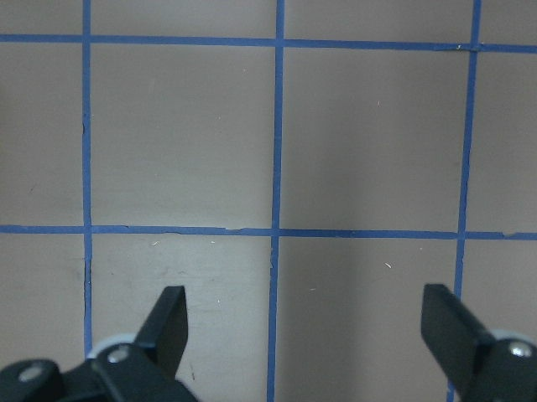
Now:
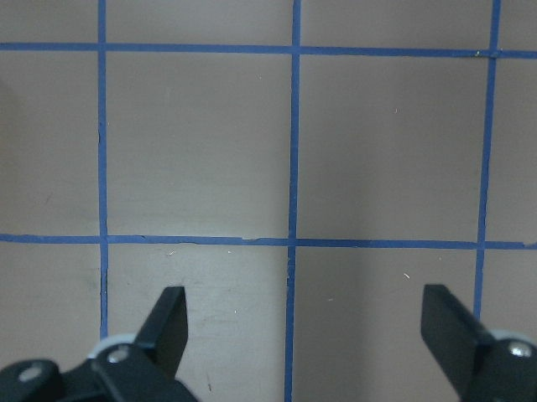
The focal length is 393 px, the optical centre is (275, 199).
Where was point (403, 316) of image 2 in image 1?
[384, 306]
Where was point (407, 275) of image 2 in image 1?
[388, 265]
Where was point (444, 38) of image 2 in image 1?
[425, 31]
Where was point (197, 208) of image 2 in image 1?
[181, 199]
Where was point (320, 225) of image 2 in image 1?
[303, 216]
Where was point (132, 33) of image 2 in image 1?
[116, 24]
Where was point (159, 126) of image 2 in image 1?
[143, 117]
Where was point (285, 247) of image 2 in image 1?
[268, 237]
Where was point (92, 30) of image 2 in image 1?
[77, 22]
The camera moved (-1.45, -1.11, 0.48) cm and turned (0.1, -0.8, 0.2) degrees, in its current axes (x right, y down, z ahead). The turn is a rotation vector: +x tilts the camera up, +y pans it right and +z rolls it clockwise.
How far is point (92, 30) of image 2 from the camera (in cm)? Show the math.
In image 1: (77, 22)
Lens distortion: small
Without the rotation = (77, 22) rotated by (-0.1, 0.8, -0.2) degrees = (83, 25)
Shift in x = 83 - 92 = -9 px, too small to triangulate
Estimated depth: about 48.3 cm
